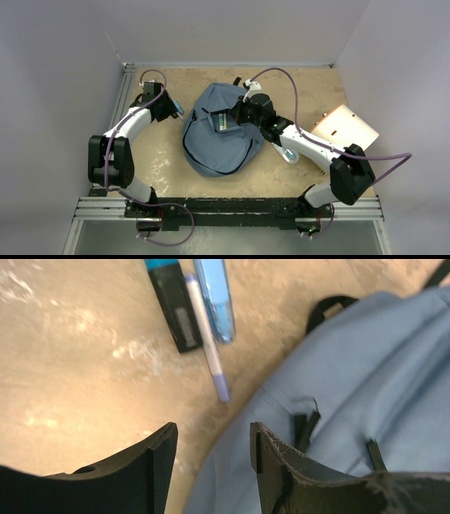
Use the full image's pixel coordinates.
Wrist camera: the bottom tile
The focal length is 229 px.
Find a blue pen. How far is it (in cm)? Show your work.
Pixel: (215, 296)
Endpoints: (204, 302), (230, 297)
Size in pixels = √((230 - 204)² + (302 - 297)²) = 26 px
Actual size ≈ 2.5 cm
Depth = focal length · actual size / size in pixels = 229 · 2.5 / 26 = 22.0 cm
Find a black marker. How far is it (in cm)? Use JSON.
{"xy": [175, 312], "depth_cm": 19.3}
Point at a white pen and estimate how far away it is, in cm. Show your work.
Pixel: (207, 338)
Endpoints: (189, 274), (226, 401)
Size in pixels = √((226 - 189)² + (401 - 274)²) = 132 px
Actual size ≈ 12.4 cm
Depth = focal length · actual size / size in pixels = 229 · 12.4 / 132 = 21.5 cm
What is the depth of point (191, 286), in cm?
19.7
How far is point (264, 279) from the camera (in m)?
0.229
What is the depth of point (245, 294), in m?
0.225
